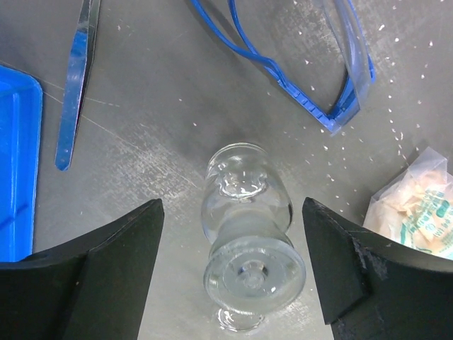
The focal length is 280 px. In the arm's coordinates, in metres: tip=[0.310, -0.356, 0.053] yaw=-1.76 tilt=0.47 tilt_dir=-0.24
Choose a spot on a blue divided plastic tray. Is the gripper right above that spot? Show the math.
Blue divided plastic tray: at (21, 92)
Where the gripper would land: (231, 206)
Offset right in the image ≈ -0.107 m
Offset up in the image ≈ 0.060 m
Image right, in the arm's axes = (cos(yaw), sin(yaw)) = (cos(-1.76), sin(-1.76)) = (-0.188, -0.982)
Image up, in the arm's axes = (-sin(yaw), cos(yaw)) = (0.982, -0.188)
Move = offset right × image right + offset up × image up = -0.107 × (-0.188, -0.982) + 0.060 × (0.982, -0.188) = (0.079, 0.094) m
Goal = tip + move = (0.310, -0.356) + (0.079, 0.094) = (0.389, -0.262) m
Distance to move = √(0.079² + 0.094²) = 0.123 m
Lined up (within 0.02 m)? 0.123 ≥ 0.02, so no
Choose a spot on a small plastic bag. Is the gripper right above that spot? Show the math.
Small plastic bag: at (409, 212)
Where the gripper would land: (231, 206)
Offset right in the image ≈ 0.116 m
Offset up in the image ≈ -0.020 m
Image right, in the arm's axes = (cos(yaw), sin(yaw)) = (cos(-1.76), sin(-1.76)) = (-0.188, -0.982)
Image up, in the arm's axes = (-sin(yaw), cos(yaw)) = (0.982, -0.188)
Move = offset right × image right + offset up × image up = 0.116 × (-0.188, -0.982) + (-0.020) × (0.982, -0.188) = (-0.041, -0.110) m
Goal = tip + move = (0.310, -0.356) + (-0.041, -0.110) = (0.269, -0.466) m
Distance to move = √((-0.041)² + (-0.110)²) = 0.117 m
Lined up (within 0.02 m)? 0.117 ≥ 0.02, so no
